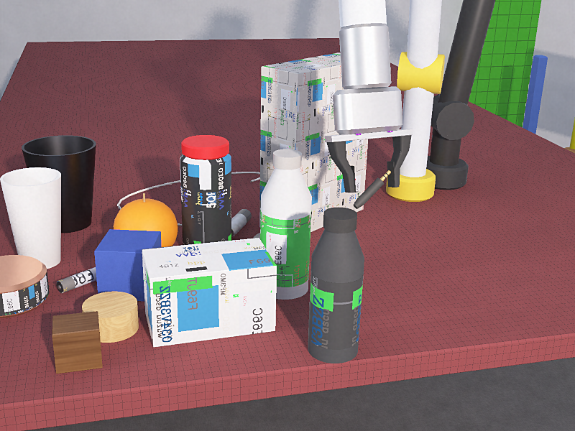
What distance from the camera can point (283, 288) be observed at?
78.8cm

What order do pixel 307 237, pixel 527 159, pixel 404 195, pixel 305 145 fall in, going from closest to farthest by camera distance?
1. pixel 307 237
2. pixel 305 145
3. pixel 404 195
4. pixel 527 159

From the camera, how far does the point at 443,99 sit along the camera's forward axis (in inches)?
43.27

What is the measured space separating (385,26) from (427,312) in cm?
30.4

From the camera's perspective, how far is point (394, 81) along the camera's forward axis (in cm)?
188.9

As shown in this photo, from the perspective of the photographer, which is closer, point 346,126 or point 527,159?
point 346,126

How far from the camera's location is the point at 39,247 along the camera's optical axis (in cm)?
83.1

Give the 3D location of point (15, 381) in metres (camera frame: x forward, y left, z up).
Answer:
(0.643, 0.240, -0.146)

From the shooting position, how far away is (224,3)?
3.115 metres

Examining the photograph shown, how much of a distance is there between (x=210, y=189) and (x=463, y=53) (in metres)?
0.461

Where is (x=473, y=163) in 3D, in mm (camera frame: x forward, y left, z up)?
(1260, -321, 90)

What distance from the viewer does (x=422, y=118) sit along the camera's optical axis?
104.3 cm

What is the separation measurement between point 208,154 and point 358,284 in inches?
10.48

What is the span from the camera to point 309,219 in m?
0.775

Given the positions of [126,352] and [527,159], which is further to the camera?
[527,159]

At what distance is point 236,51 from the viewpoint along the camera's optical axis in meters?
2.253

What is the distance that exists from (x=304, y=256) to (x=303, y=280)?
0.029 meters
